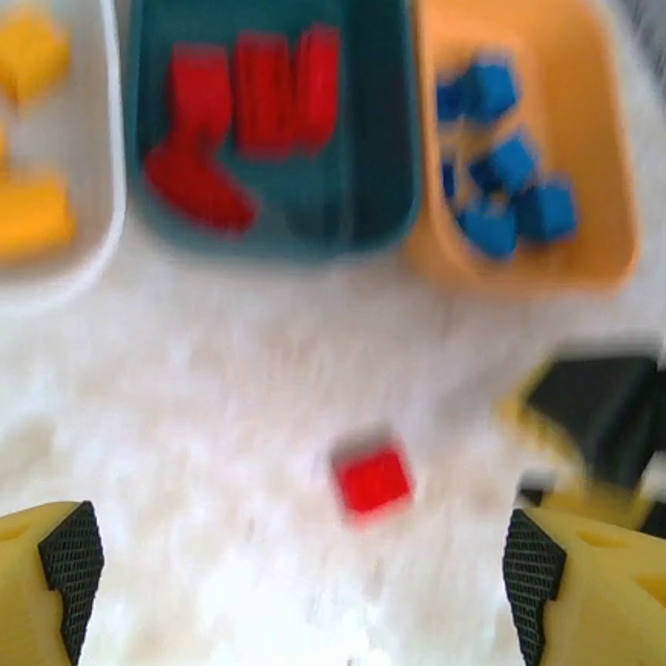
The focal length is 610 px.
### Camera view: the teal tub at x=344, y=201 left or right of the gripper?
right

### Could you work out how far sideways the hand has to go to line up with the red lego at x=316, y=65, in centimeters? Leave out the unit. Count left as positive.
-0.8

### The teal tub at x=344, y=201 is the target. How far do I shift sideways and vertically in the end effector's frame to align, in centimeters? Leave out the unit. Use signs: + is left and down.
-2.7, 3.6

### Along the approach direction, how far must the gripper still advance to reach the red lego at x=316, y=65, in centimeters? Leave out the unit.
33.7

